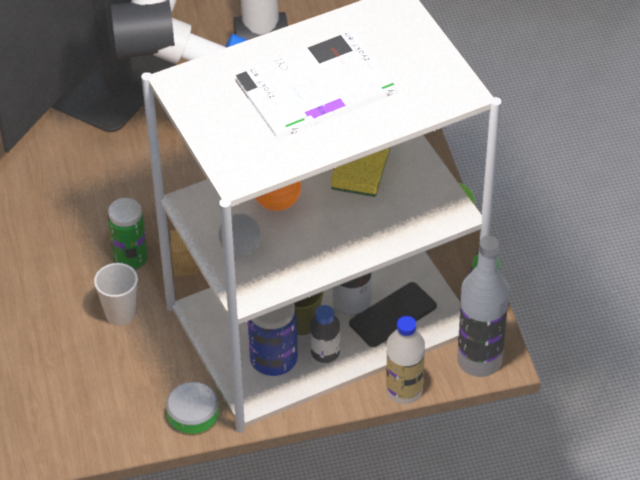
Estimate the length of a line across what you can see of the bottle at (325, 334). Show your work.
Real span ≈ 4.7 cm
Endpoints: (310, 334), (339, 334)
Span in pixels = 339 - 310 = 29 px
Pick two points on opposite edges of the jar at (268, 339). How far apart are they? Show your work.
Real span ≈ 7.6 cm
Endpoints: (249, 341), (296, 338)
Span in pixels = √((296 - 249)² + (341 - 338)²) = 47 px
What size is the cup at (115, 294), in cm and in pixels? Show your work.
Real span ≈ 10.4 cm
Endpoints: (115, 263), (115, 324)
Span in pixels = 324 - 263 = 61 px
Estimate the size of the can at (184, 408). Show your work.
Real span ≈ 8.4 cm
Endpoints: (166, 408), (218, 408)
Span in pixels = 218 - 166 = 52 px
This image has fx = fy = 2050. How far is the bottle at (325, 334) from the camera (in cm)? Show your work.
Depth = focal length · real span / span in pixels = 2050 · 4.7 / 29 = 332.2 cm
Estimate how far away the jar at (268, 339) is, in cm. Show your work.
Depth = focal length · real span / span in pixels = 2050 · 7.6 / 47 = 331.5 cm
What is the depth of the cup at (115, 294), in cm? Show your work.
Depth = focal length · real span / span in pixels = 2050 · 10.4 / 61 = 349.5 cm
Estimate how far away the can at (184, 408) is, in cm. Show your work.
Depth = focal length · real span / span in pixels = 2050 · 8.4 / 52 = 331.2 cm
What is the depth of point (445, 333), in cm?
343.7
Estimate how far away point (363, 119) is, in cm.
300.4
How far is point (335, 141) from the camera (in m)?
2.976
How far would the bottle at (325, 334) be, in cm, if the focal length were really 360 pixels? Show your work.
Depth = focal length · real span / span in pixels = 360 · 4.7 / 29 = 58.3 cm
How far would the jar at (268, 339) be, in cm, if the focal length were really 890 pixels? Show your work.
Depth = focal length · real span / span in pixels = 890 · 7.6 / 47 = 143.9 cm
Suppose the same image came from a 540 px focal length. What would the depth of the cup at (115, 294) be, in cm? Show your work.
Depth = focal length · real span / span in pixels = 540 · 10.4 / 61 = 92.1 cm
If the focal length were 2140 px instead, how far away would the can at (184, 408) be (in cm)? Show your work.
Depth = focal length · real span / span in pixels = 2140 · 8.4 / 52 = 345.7 cm
